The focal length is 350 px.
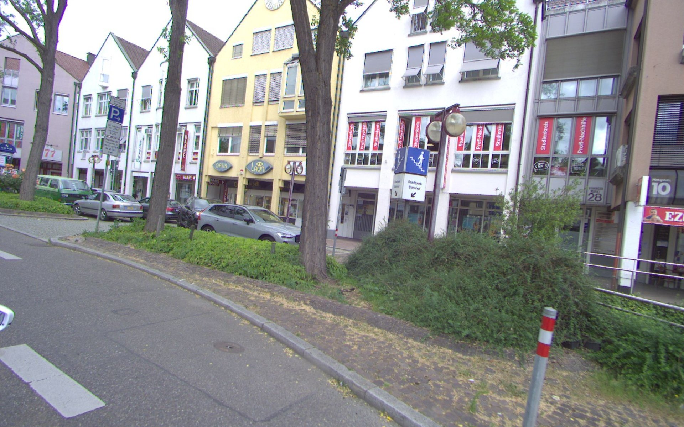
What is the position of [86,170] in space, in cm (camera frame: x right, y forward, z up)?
(-2894, 3950, 570)

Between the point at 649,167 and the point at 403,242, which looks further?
the point at 649,167

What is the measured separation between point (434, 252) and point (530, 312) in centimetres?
264

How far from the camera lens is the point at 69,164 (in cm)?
3954

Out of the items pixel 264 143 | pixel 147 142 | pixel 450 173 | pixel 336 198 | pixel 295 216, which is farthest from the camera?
pixel 147 142

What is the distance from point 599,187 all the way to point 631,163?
358cm

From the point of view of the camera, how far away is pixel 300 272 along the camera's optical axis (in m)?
6.94

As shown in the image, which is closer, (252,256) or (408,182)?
(252,256)

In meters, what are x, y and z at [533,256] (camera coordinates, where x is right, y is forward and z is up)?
(2.69, 4.99, -0.46)

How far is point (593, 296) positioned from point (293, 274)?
462cm

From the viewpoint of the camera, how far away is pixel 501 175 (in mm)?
16011

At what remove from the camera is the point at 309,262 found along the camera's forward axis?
7.27m

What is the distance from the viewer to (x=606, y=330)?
14.6 feet

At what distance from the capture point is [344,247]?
16.8 metres

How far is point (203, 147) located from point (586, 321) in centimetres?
2666

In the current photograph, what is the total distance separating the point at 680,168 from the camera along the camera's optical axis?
36.8 ft

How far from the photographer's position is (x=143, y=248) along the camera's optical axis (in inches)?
338

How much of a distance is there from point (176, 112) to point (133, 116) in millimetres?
25571

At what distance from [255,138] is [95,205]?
33.4 feet

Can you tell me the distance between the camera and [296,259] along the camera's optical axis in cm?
753

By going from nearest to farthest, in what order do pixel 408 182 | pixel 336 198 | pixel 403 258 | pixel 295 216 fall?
pixel 403 258
pixel 408 182
pixel 336 198
pixel 295 216

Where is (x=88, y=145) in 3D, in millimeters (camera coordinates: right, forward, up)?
(-25899, 35763, 7599)
